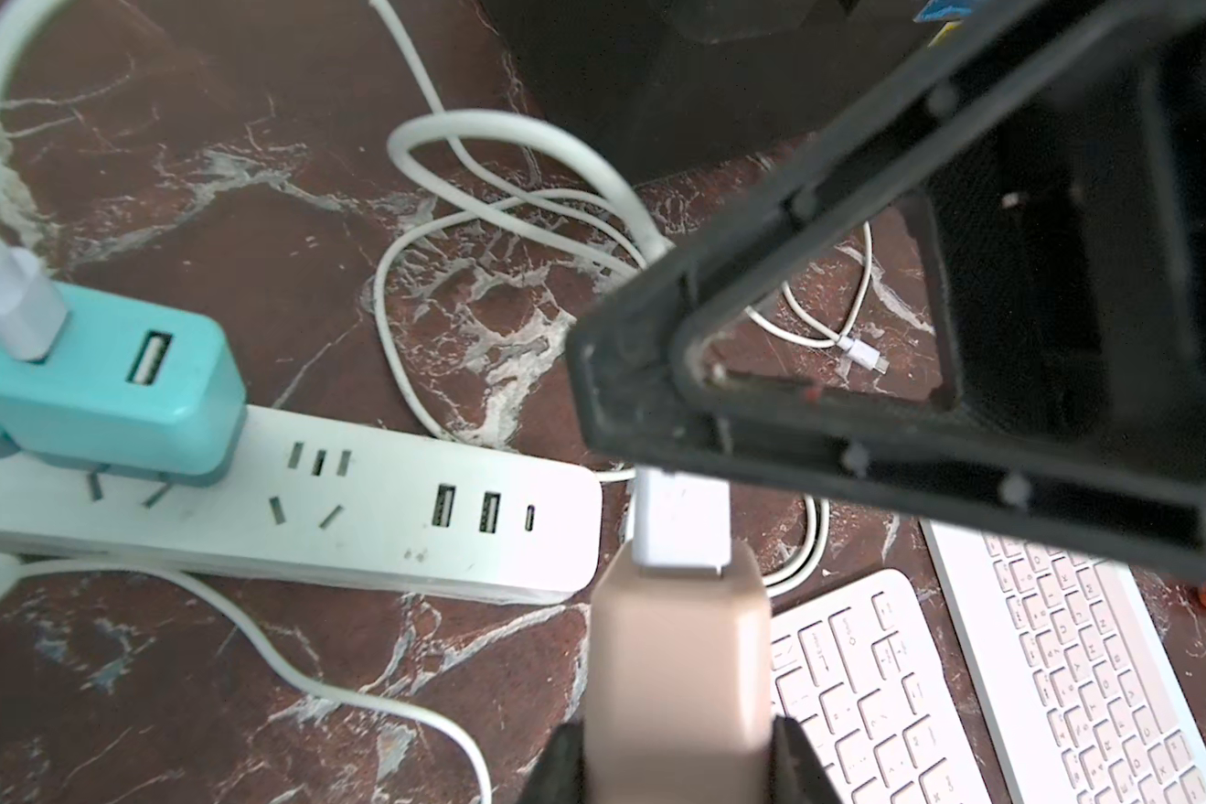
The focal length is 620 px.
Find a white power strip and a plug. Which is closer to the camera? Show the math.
White power strip: pixel (348, 505), depth ≈ 17.9 cm
Plug: pixel (135, 399), depth ≈ 12.9 cm
Comparison: 12.9 < 17.9
Answer: plug
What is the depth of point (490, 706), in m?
0.20
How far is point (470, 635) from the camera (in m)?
0.20
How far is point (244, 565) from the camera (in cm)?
17.0
